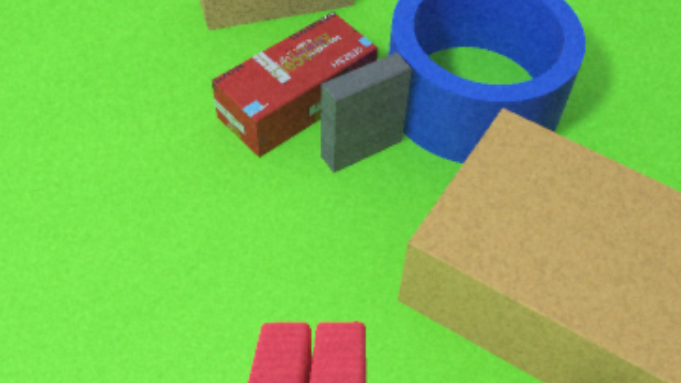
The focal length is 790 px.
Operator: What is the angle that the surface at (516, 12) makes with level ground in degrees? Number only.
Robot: 90
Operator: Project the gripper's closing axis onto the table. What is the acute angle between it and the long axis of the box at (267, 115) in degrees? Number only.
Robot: 42
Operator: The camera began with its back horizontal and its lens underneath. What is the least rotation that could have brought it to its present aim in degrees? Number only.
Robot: 36
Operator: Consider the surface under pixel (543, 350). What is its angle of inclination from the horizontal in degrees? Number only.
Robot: 90
